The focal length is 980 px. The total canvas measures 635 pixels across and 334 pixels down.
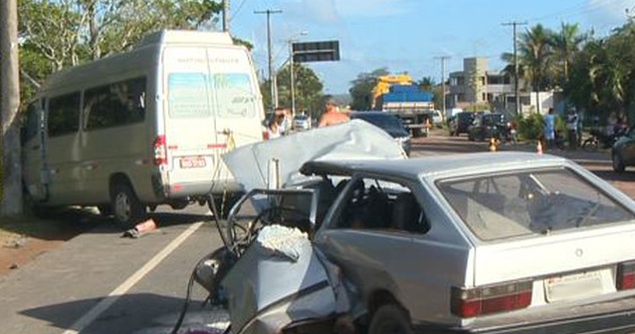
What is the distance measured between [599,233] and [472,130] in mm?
52496

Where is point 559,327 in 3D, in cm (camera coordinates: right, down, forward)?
(133, 88, 526)

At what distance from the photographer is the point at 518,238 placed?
210 inches

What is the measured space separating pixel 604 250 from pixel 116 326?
4337 millimetres

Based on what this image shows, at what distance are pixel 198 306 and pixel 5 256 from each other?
19.9 feet

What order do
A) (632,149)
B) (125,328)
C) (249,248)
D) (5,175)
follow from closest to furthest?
(249,248) < (125,328) < (5,175) < (632,149)

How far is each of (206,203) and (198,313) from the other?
25.6ft

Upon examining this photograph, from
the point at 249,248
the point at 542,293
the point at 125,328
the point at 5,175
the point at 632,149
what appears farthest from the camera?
the point at 632,149

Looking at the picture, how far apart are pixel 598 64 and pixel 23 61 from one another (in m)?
29.0

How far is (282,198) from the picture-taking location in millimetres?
7333

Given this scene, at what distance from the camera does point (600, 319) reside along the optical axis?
537 centimetres

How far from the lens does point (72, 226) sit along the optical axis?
17.5 meters

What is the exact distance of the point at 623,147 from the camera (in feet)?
80.7

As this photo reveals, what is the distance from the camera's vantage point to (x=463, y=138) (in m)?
64.4

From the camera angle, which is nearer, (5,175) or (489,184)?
(489,184)

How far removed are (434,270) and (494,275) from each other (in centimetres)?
34

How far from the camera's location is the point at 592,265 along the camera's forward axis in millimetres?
5444

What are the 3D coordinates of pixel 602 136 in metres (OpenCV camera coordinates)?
(12.28, -1.34, 41.60)

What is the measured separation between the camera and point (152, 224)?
14.8 m

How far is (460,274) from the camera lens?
511cm

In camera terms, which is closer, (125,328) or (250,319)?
(250,319)

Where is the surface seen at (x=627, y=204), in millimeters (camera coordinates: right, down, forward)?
(1917, 232, 5947)

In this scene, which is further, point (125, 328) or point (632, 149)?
point (632, 149)
